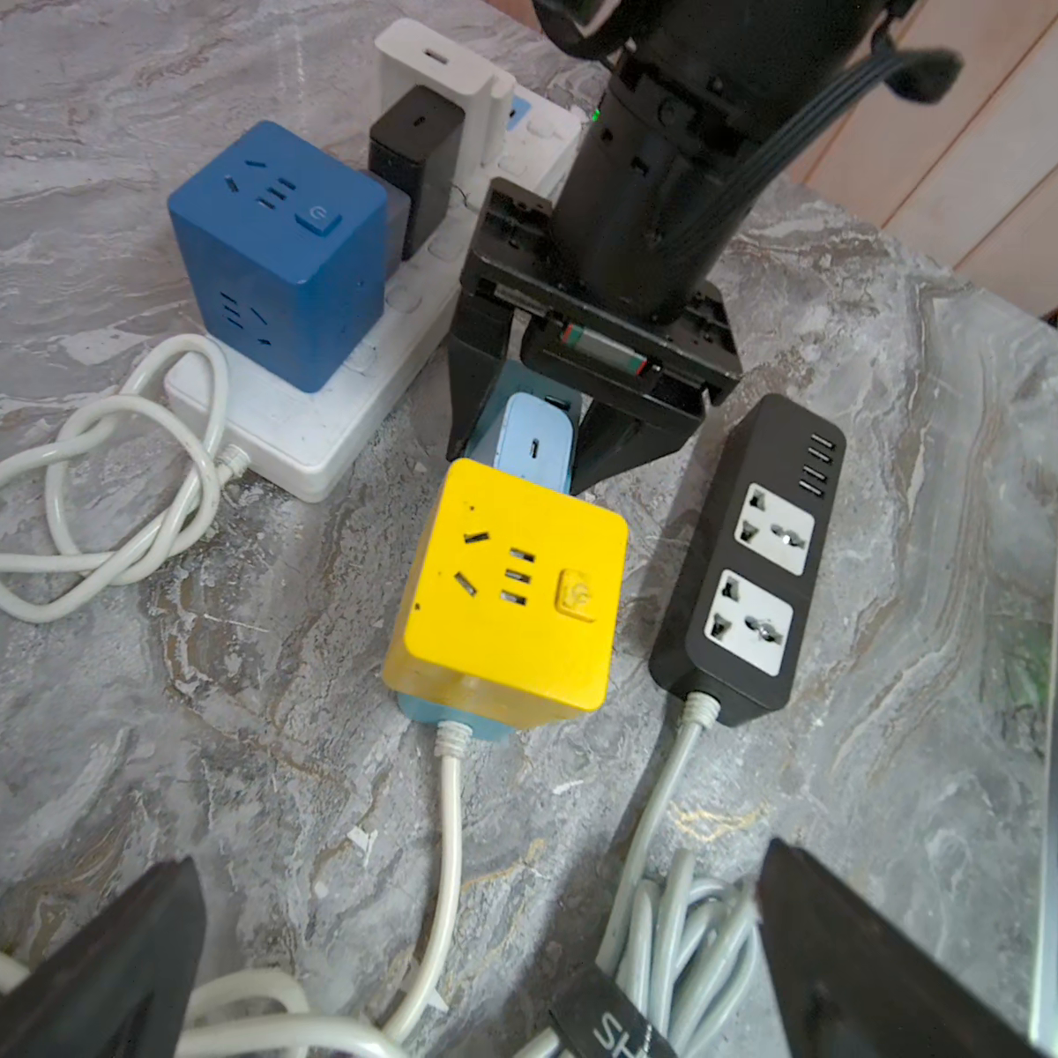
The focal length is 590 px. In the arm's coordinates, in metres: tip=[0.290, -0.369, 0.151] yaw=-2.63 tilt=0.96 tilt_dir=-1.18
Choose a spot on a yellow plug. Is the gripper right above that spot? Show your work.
Yellow plug: pixel (508, 611)
Where the gripper would land: (416, 875)
Error right in the image ≈ 0.018 m
Error up in the image ≈ 0.062 m
Image right, in the arm's axes = (cos(yaw), sin(yaw)) = (cos(-2.63), sin(-2.63)) = (-0.872, -0.490)
Image up, in the arm's axes = (-sin(yaw), cos(yaw)) = (0.490, -0.872)
Move = error right × image right + error up × image up = 0.018 × (-0.872, -0.490) + 0.062 × (0.490, -0.872) = (0.015, -0.063) m
Target = tip + move = (0.290, -0.369) + (0.015, -0.063) = (0.305, -0.432) m
Distance to move = √(0.015² + (-0.063)²) = 0.065 m
Lined up (within 0.02 m)? 0.065 ≥ 0.02, so no
